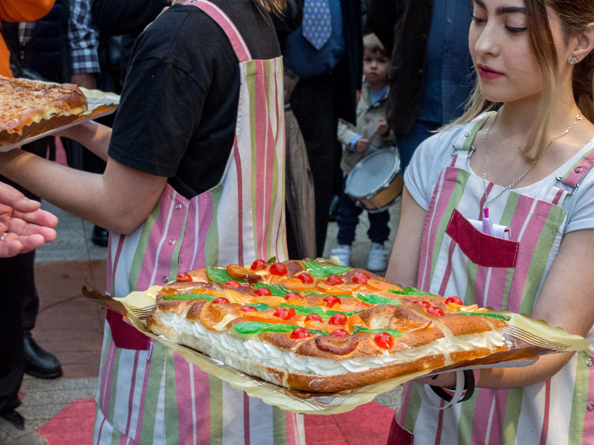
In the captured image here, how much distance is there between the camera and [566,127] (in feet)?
6.62

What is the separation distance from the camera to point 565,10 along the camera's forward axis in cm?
199

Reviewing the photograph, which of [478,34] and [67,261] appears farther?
[67,261]

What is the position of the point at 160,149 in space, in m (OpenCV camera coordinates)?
(-0.27, -0.14, 2.08)

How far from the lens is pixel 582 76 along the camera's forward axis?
7.01ft

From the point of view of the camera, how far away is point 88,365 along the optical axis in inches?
199

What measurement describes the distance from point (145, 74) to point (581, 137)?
0.87 metres

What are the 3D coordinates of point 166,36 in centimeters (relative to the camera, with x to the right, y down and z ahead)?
(-26, -37, 212)

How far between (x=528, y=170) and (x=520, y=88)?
0.52 feet

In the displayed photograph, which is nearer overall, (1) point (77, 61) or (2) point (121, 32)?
(2) point (121, 32)

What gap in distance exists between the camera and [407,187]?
2.18m

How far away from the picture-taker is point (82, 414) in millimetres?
4483

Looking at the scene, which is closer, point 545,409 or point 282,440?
point 545,409

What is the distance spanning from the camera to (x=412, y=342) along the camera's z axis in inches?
65.7

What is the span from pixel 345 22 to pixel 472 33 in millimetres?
3497

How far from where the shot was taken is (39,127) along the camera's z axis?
2.45 meters

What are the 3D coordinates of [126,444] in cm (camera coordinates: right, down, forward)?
(-36, 47, 223)

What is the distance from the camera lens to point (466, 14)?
17.6ft

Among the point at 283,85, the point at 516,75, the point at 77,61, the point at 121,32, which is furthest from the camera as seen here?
the point at 77,61

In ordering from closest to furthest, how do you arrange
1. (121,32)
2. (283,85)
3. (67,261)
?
(283,85)
(121,32)
(67,261)

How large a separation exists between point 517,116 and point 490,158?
0.10 meters

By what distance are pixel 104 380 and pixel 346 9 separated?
3.56 meters

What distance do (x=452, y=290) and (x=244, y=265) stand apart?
50 cm
